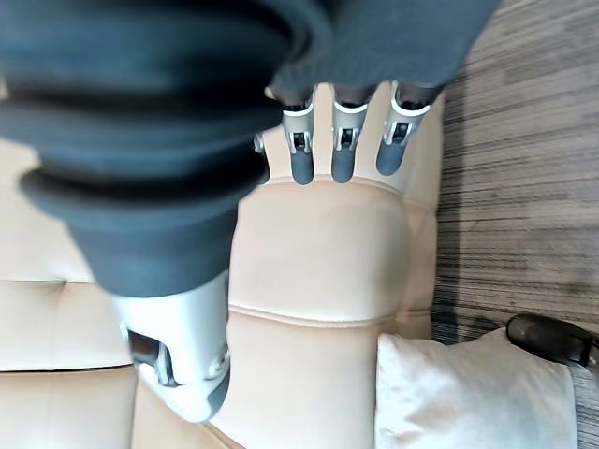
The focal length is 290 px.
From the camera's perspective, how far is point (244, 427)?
0.41m

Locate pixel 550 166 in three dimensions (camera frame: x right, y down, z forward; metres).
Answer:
(0.438, -0.120, 0.495)

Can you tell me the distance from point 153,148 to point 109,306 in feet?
2.40

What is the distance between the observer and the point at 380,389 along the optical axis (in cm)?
33.1

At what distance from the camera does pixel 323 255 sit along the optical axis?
0.36m

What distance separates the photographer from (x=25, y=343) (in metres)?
0.60

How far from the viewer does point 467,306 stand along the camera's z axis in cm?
55.4

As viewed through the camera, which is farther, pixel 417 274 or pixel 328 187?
pixel 417 274

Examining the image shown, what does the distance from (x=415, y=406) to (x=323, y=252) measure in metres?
0.19

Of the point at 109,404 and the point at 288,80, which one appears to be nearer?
the point at 288,80

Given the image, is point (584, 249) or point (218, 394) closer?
point (218, 394)

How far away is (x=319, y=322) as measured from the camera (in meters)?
0.35

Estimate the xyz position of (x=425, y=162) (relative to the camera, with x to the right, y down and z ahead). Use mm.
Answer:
(223, -124, 483)

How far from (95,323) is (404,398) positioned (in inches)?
25.12

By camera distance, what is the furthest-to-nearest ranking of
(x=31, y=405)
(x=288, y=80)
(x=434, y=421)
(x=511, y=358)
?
(x=31, y=405)
(x=511, y=358)
(x=434, y=421)
(x=288, y=80)

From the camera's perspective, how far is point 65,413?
0.61 meters

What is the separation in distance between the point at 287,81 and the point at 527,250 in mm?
599

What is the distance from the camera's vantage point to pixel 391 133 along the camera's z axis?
0.478 ft

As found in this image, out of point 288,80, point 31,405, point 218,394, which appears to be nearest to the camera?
point 288,80

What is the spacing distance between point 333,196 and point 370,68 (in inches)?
11.64

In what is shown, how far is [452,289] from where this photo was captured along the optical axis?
57.3 centimetres

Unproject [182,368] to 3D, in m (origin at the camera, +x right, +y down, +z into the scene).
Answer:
(-0.031, 0.037, 0.085)

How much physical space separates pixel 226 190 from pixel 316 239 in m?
0.30
